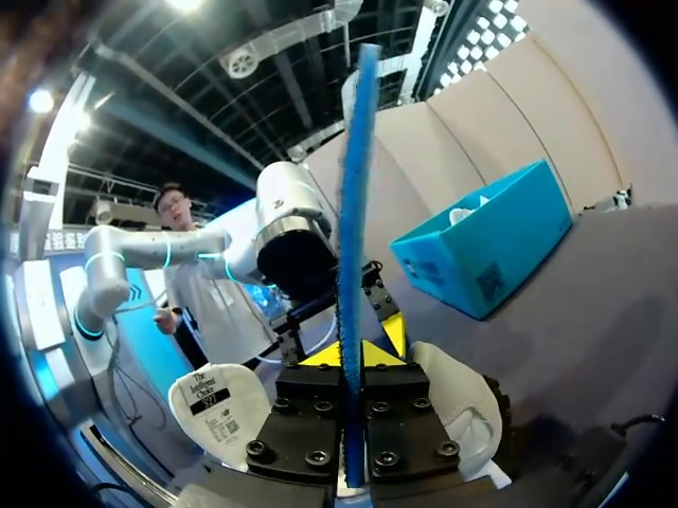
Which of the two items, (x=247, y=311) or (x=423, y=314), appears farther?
(x=247, y=311)

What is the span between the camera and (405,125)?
1.72 metres

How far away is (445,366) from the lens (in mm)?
93

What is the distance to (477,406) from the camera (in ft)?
0.26

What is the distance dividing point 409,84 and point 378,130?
183.16 inches

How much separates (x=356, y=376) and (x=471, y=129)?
2399 millimetres

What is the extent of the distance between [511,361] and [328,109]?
21.038 ft

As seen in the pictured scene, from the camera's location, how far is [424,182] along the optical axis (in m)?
1.70

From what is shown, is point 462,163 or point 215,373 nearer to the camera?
point 215,373

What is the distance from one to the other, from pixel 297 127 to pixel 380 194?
486.2 centimetres

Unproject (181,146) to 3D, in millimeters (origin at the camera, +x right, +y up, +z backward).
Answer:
(-3500, 2317, -3071)

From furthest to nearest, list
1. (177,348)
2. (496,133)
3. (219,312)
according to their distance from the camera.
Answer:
1. (177,348)
2. (496,133)
3. (219,312)

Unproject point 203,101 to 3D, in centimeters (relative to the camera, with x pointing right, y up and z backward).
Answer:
(-293.8, 312.5, -276.3)

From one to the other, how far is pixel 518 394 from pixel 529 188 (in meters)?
0.31

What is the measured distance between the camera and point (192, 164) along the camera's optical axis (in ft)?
12.22

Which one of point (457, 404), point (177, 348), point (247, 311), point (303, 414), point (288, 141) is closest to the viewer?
point (303, 414)

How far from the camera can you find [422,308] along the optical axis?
1.473 feet

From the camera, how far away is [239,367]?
0.436 ft

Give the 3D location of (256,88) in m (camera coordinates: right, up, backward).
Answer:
(-2.007, 3.563, -3.262)

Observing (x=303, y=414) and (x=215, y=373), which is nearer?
(x=303, y=414)

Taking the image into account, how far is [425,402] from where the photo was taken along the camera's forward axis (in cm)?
6.5

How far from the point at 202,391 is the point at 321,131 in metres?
6.55

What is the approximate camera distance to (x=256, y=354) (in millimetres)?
856
